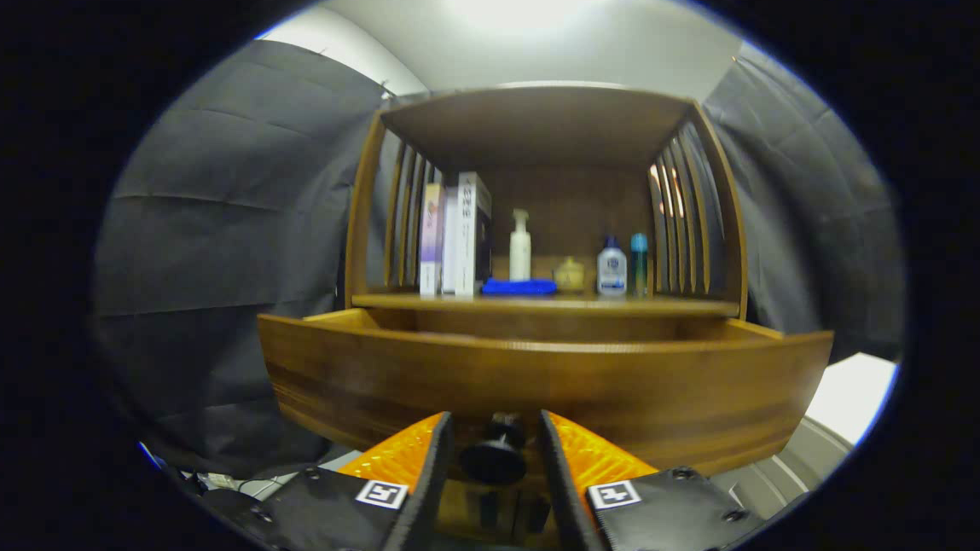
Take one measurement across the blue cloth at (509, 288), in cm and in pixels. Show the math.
Actual span ≈ 13.7 cm
Edge pixels: (482, 288), (557, 288)
Span in the image = 557 - 482 = 75 px
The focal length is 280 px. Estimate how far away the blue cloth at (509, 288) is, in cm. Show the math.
Distance from the camera = focal length · actual span / span in the image = 280 · 13.7 / 75 = 51.1 cm
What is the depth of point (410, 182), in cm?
49.8
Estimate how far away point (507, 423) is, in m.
0.153
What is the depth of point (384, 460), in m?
0.087
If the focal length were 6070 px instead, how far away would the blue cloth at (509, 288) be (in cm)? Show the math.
Distance from the camera = focal length · actual span / span in the image = 6070 · 13.7 / 75 = 1108.8 cm
